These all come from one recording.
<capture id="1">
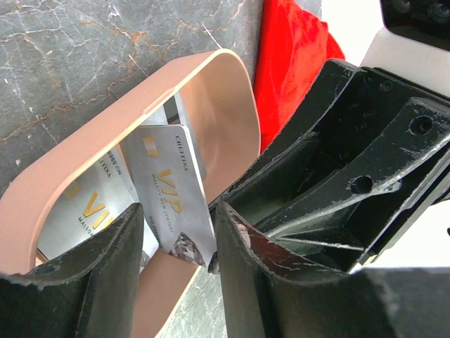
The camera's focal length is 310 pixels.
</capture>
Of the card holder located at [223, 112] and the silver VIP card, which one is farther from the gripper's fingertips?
card holder
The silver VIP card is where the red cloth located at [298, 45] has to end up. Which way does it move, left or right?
left
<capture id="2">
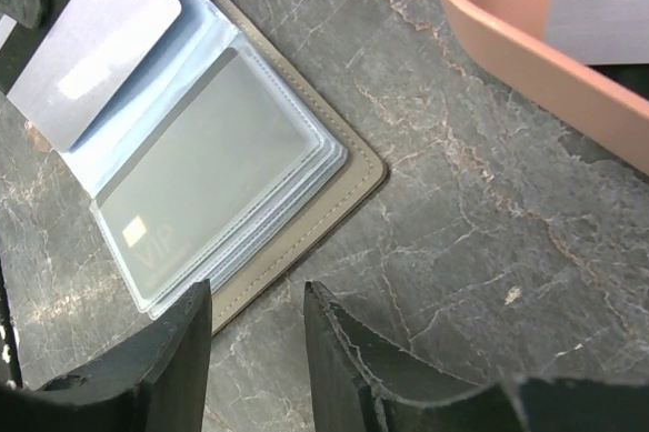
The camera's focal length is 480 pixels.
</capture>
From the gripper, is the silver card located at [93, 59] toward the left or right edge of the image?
left
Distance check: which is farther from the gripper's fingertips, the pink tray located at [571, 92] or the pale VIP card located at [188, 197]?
pink tray
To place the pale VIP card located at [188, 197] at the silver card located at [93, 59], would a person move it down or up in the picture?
up
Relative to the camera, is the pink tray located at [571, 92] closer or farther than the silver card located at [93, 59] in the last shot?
closer
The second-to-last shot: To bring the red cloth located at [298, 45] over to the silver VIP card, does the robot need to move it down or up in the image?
down
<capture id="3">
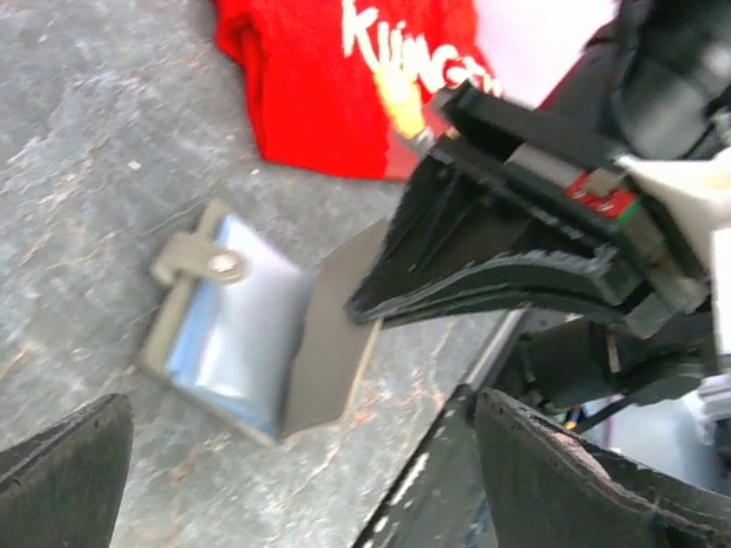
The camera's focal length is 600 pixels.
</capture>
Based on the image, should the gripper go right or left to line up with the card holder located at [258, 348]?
left
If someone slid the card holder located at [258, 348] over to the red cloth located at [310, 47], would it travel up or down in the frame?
up
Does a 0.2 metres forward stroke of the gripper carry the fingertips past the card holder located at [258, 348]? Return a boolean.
True
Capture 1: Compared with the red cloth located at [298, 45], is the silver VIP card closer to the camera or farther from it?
closer
